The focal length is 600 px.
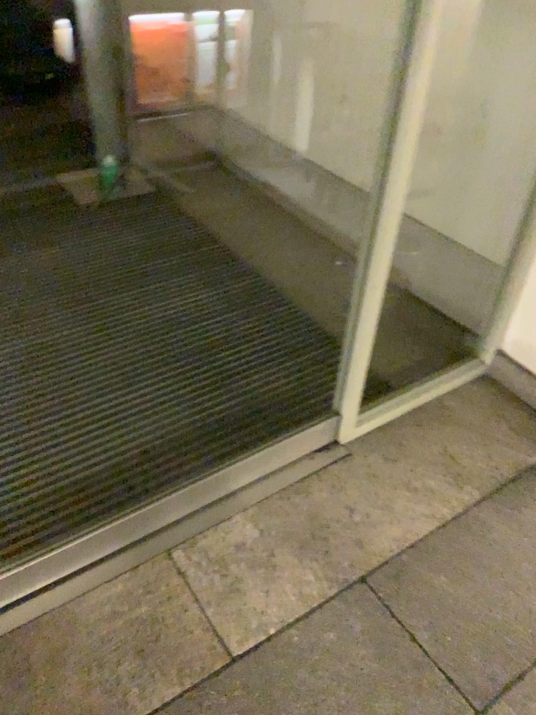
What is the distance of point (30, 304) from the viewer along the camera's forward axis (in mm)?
2236

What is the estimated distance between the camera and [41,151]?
134 inches

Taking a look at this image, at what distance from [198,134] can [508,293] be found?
2352mm

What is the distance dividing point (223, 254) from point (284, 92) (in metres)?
0.88

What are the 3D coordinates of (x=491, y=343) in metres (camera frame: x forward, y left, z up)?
(1.99, -0.75, 0.02)

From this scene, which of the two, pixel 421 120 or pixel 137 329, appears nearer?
pixel 421 120

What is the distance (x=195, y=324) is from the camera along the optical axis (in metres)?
2.21

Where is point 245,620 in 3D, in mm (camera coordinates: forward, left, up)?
(1334, 47, -602)

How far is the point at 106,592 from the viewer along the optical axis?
136cm

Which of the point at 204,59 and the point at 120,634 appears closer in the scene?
the point at 120,634

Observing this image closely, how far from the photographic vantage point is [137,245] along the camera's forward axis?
262 cm

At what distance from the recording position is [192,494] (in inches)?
60.0

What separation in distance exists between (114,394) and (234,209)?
4.49 feet

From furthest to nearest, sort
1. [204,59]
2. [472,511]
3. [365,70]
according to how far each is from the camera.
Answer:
[204,59]
[365,70]
[472,511]

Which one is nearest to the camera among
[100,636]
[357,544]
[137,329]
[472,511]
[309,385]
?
[100,636]

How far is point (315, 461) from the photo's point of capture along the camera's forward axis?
1.70 meters

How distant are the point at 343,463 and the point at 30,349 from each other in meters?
1.12

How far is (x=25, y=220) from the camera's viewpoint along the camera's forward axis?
2.76 meters

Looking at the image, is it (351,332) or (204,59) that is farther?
(204,59)

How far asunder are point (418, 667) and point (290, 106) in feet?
7.94

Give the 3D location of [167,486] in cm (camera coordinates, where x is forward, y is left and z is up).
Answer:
(155, 26, -35)

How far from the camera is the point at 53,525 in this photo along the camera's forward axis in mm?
1491

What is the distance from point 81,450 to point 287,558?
67 cm
